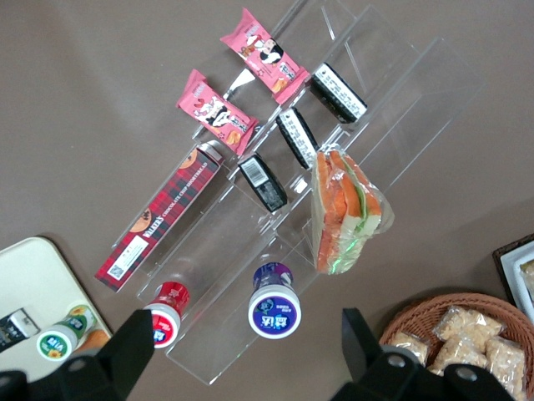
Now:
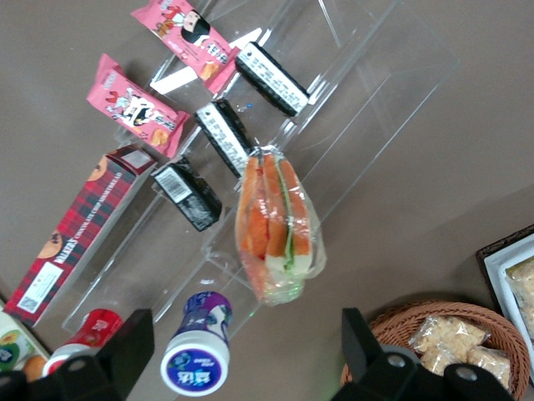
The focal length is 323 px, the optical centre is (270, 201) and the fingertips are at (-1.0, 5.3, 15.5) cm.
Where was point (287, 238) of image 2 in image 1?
[362, 204]
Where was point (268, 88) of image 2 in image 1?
[335, 99]
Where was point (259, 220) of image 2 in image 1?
[338, 192]
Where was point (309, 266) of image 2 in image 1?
[376, 227]
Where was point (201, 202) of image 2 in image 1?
[275, 187]
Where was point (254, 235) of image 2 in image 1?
[336, 202]
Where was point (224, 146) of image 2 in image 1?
[298, 143]
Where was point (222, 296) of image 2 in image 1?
[285, 266]
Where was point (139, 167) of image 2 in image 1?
[219, 160]
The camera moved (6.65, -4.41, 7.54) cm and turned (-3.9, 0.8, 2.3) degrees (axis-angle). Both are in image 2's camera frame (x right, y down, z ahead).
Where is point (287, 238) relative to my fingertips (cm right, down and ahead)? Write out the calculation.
In image 1: (362, 204)
Lens distortion: small
Without the rotation = (362, 204) rotated by (3.9, -0.8, -2.3) degrees = (357, 178)
Parallax in x = 357 - 287 = 70 px
Pixels from centre = 357 - 270 = 87 px
Depth = (focal length * move right - pixels from centre * move ahead) / parallax = (323 * 6.65 - 87 * 7.54) / 70 = (2147.95 - 655.98) / 70 = 1491.97 / 70 = 21.3 cm
Right of the camera = (x - centre x) * depth / focal length = (287 - 270) * 21.3 / 323 = 1.1 cm
Down from the camera = (y - centre y) * depth / focal length = (238 - 201) * 21.3 / 323 = 2.4 cm
Offset = (right, down, depth) - fingertips = (1.1, 2.4, 21.3) - (-1.0, 5.3, 15.5) = (2.1, -2.9, 5.8) cm
Between the fingers? no
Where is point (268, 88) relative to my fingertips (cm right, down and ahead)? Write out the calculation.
In image 1: (335, 99)
Lens distortion: small
Without the rotation = (335, 99) rotated by (3.9, -0.8, -2.3) degrees = (327, 72)
Parallax in x = 327 - 268 = 59 px
Pixels from centre = 327 - 270 = 57 px
Depth = (focal length * move right - pixels from centre * move ahead) / parallax = (323 * 6.65 - 57 * 7.54) / 59 = (2147.95 - 429.78) / 59 = 1718.17 / 59 = 29.1 cm
Right of the camera = (x - centre x) * depth / focal length = (268 - 270) * 29.1 / 323 = -0.2 cm
Down from the camera = (y - centre y) * depth / focal length = (88 - 201) * 29.1 / 323 = -10.2 cm
Offset = (right, down, depth) - fingertips = (-0.2, -10.2, 29.1) - (-1.0, 5.3, 15.5) = (0.8, -15.5, 13.6) cm
Between the fingers? no
